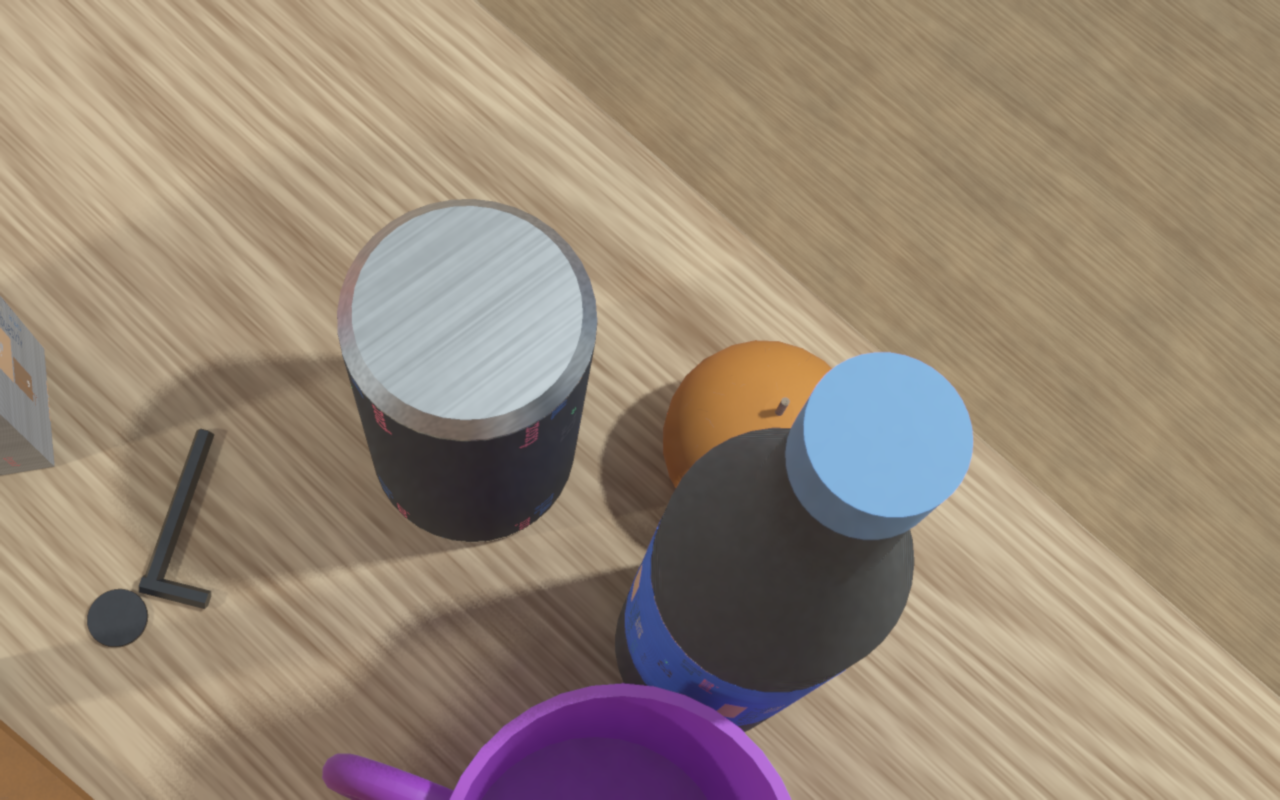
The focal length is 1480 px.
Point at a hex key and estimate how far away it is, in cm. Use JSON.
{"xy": [173, 530], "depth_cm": 46.5}
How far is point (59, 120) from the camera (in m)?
0.51
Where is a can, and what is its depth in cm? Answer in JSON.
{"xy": [469, 364], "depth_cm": 36.9}
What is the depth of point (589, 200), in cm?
52.1
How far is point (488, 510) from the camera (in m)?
0.44
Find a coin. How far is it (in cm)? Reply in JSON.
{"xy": [117, 618], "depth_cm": 45.9}
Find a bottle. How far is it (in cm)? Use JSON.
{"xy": [795, 542], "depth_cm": 28.6}
